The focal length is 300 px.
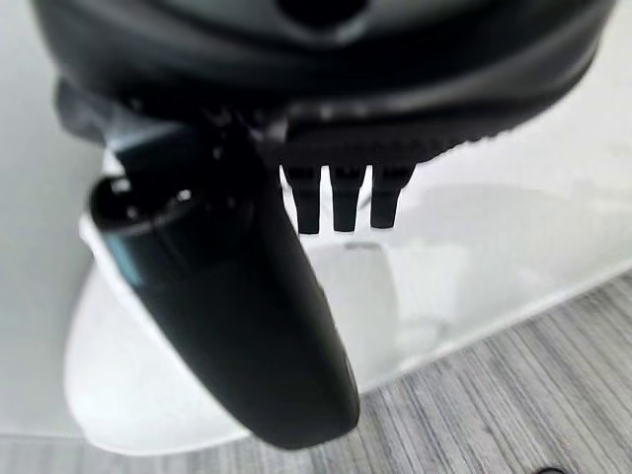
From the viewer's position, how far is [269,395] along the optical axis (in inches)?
2.76

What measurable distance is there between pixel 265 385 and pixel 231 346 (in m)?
0.015

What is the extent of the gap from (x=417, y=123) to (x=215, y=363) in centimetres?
6.5

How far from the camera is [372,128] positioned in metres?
0.060

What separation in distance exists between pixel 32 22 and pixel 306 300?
60.0 centimetres

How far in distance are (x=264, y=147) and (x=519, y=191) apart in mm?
207

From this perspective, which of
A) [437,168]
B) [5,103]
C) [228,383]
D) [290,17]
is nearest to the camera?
[290,17]

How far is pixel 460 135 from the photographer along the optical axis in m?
0.067

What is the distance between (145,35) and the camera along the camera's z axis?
44 mm

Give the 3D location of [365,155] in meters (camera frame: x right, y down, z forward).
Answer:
(0.012, -0.021, 0.069)

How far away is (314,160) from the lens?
6.8 centimetres

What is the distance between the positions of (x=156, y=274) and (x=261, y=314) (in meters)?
0.020

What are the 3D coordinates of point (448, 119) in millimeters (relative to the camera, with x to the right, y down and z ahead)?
(27, -26, 60)

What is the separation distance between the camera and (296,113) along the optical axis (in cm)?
5.4

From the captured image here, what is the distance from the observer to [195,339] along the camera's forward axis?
59 mm

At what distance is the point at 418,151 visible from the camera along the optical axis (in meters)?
0.070

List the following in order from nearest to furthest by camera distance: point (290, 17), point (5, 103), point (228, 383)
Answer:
point (290, 17) < point (228, 383) < point (5, 103)

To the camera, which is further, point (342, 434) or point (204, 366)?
point (342, 434)

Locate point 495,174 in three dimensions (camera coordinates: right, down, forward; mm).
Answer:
(127, -52, 210)

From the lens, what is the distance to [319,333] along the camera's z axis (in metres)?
0.070

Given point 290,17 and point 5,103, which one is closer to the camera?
point 290,17

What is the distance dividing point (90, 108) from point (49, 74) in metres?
0.535

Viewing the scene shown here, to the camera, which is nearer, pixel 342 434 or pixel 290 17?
pixel 290 17
